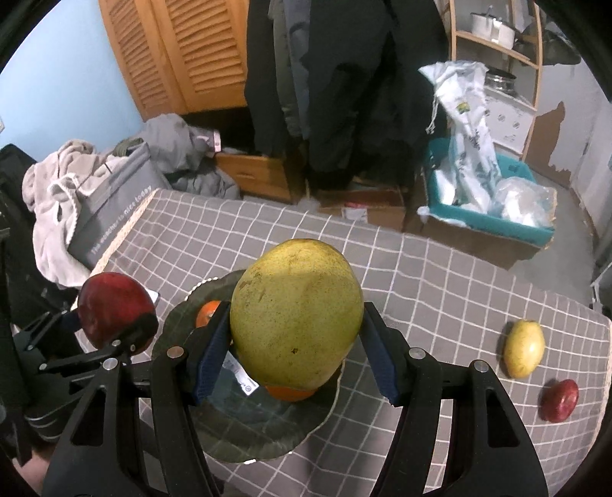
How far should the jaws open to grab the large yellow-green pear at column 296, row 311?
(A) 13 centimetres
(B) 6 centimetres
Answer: B
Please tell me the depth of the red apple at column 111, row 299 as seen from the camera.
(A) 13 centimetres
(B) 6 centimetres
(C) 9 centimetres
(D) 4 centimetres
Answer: A
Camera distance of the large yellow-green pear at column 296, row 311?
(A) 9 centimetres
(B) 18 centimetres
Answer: A
